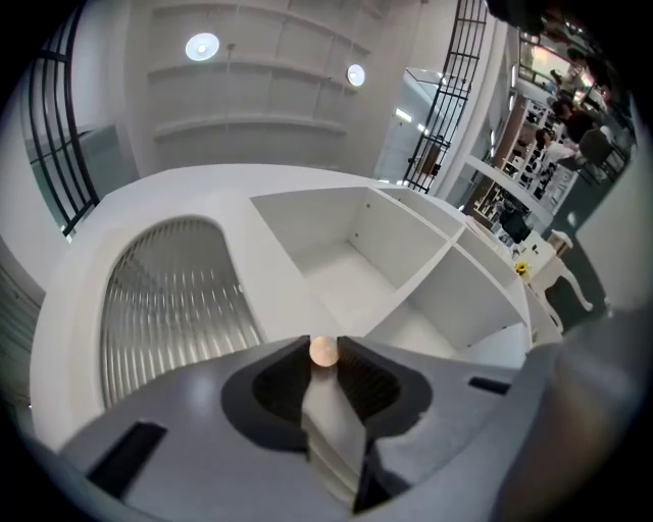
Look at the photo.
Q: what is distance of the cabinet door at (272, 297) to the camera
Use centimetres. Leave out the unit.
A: 13.7
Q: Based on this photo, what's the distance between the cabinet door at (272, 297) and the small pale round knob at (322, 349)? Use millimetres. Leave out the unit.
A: 65
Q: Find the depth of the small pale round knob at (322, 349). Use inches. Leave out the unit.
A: 4.4
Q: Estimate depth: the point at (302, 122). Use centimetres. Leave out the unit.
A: 352.8
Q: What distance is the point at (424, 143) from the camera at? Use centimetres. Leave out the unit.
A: 350.6
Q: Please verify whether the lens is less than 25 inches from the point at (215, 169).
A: No.
